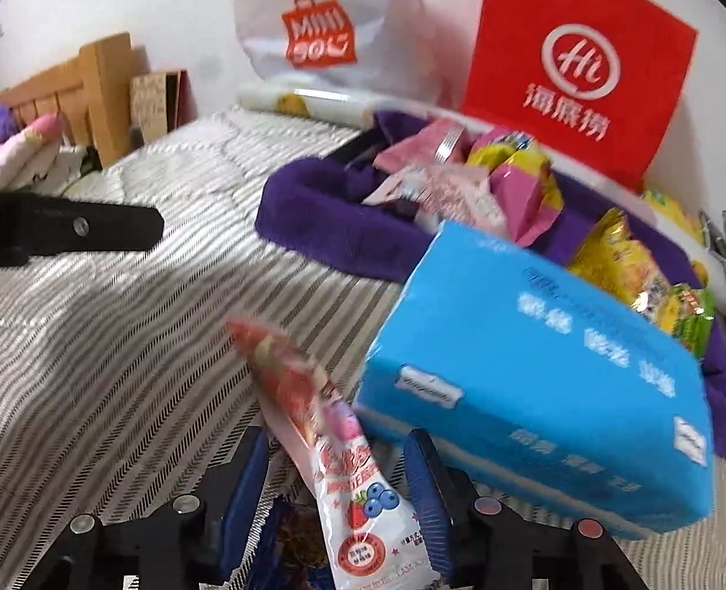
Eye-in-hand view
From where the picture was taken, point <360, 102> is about 34.3 centimetres away.
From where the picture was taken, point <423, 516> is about 7.8 centimetres away.
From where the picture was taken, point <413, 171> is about 24.0 centimetres away.
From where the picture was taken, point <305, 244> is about 20.2 centimetres away.
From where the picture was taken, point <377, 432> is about 12.8 centimetres away.
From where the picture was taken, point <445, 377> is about 9.4 centimetres away.
